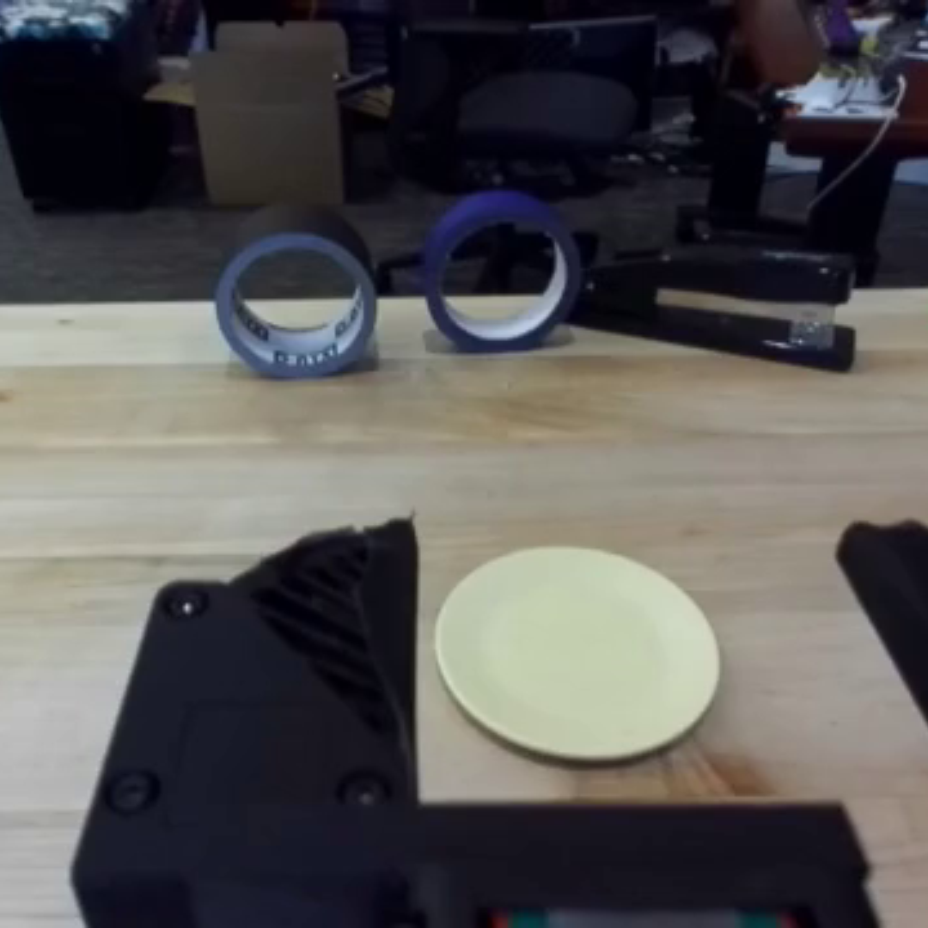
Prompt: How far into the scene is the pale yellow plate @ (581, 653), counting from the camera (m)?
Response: Roughly 0.388 meters.

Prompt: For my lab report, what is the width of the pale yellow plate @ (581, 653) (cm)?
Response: roughly 11.5 centimeters

